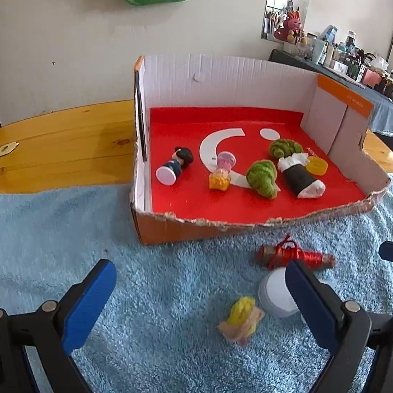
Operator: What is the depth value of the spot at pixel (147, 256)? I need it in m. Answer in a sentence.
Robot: It's roughly 0.168 m from the lens.
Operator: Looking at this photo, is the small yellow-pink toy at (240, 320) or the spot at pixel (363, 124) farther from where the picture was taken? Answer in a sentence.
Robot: That would be the spot at pixel (363, 124).
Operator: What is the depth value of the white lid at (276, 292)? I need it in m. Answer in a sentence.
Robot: I'd say 0.141 m.
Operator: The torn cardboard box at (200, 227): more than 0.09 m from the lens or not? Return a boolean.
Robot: true
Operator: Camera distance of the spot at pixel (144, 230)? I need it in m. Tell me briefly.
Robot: Roughly 0.158 m.
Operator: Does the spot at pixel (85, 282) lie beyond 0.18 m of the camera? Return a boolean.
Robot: false
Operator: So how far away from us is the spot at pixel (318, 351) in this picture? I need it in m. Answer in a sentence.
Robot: That's 0.113 m.
